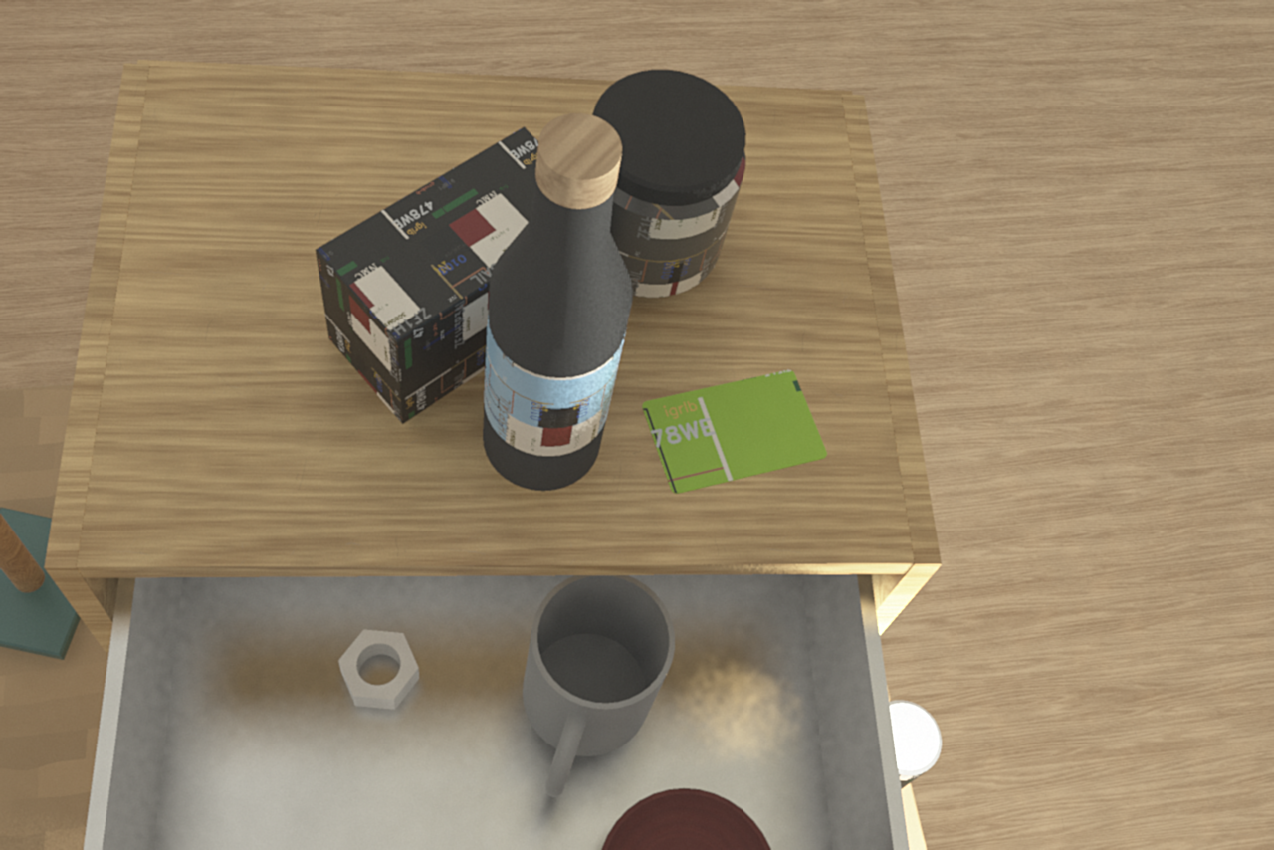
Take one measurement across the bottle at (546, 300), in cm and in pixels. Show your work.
True size ≈ 5.8 cm
Endpoints: (488, 298), (631, 305)
Size in the image = sqrt((631 - 488)^2 + (305 - 298)^2) = 143 px
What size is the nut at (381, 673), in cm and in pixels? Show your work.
True size ≈ 4.7 cm
Endpoints: (363, 630), (395, 707)
Size in the image = sqrt((395 - 363)^2 + (707 - 630)^2) = 83 px
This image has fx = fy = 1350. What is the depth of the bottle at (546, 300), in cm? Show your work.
Depth = focal length * true size / size in the image = 1350 * 5.8 / 143 = 54.8 cm
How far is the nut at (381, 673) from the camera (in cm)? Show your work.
Depth = focal length * true size / size in the image = 1350 * 4.7 / 83 = 76.4 cm
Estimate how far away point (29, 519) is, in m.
1.27
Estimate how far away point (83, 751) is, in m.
1.20
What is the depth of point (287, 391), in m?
0.68
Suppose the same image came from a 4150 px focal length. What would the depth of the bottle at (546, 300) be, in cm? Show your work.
Depth = focal length * true size / size in the image = 4150 * 5.8 / 143 = 168.3 cm
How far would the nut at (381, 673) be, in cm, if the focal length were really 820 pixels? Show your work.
Depth = focal length * true size / size in the image = 820 * 4.7 / 83 = 46.4 cm
